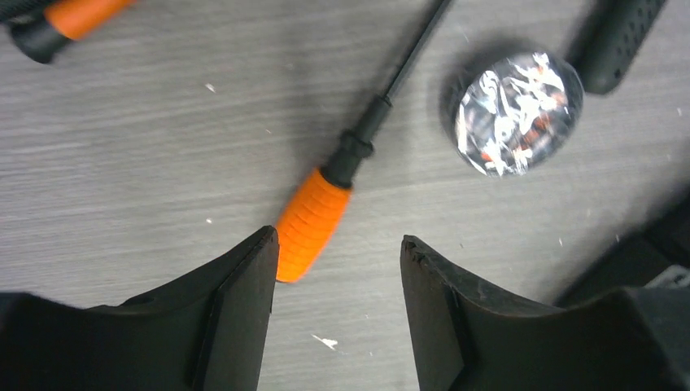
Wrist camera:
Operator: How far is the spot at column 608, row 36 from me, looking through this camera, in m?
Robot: 0.135 m.
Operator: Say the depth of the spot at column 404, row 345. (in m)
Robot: Its depth is about 0.259 m.
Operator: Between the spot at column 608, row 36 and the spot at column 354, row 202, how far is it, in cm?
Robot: About 12.9 cm.
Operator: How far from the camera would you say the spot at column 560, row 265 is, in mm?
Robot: 221 mm from the camera.
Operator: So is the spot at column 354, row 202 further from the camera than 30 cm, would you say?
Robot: no
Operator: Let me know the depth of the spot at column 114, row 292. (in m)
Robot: I'd say 0.217 m.
